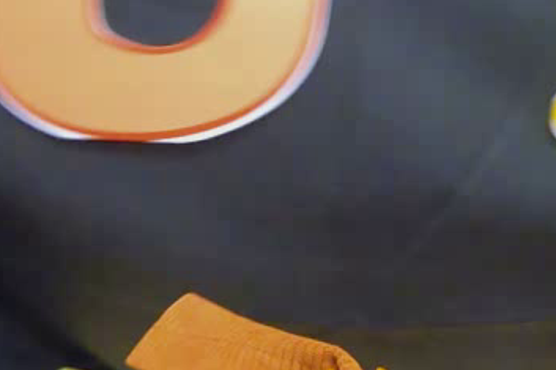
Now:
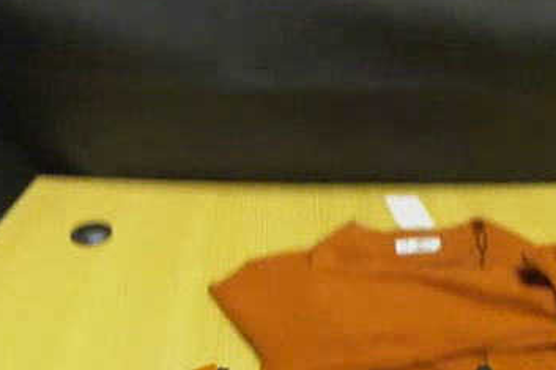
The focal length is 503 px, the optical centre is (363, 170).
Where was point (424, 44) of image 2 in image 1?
out of view
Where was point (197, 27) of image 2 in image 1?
[270, 233]
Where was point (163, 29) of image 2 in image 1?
[216, 232]
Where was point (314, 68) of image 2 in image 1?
[442, 291]
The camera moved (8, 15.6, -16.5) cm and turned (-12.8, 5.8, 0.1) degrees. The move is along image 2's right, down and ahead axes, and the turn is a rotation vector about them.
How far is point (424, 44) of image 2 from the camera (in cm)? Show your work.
Match in image 1: out of view, so can't triangulate
Estimated depth ~ 57.5 cm
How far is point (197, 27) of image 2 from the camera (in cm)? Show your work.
Match in image 1: (270, 233)
Lens distortion: too large to triangulate
Estimated depth ~ 53.2 cm
